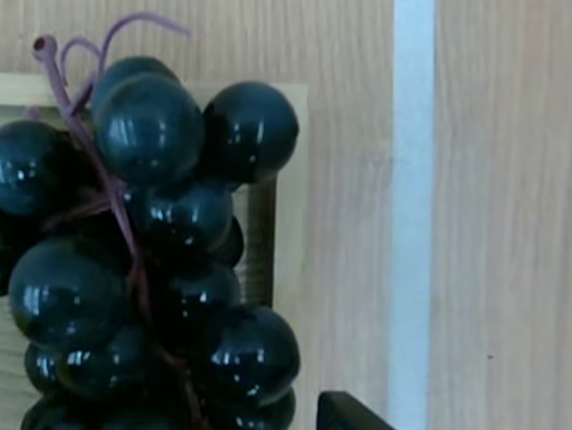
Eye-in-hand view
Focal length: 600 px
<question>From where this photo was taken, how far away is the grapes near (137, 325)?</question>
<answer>12.1 centimetres.</answer>
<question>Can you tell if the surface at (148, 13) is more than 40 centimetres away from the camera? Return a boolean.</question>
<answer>False</answer>
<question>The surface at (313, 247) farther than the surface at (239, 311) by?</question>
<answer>5.6 centimetres.</answer>
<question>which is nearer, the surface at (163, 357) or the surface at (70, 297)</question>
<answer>The surface at (70, 297).</answer>
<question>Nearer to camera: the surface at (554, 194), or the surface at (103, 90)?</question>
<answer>The surface at (103, 90).</answer>
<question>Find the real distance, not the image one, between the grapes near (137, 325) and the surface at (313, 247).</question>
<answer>7.0 centimetres.</answer>
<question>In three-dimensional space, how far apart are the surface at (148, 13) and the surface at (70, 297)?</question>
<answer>10.3 centimetres.</answer>
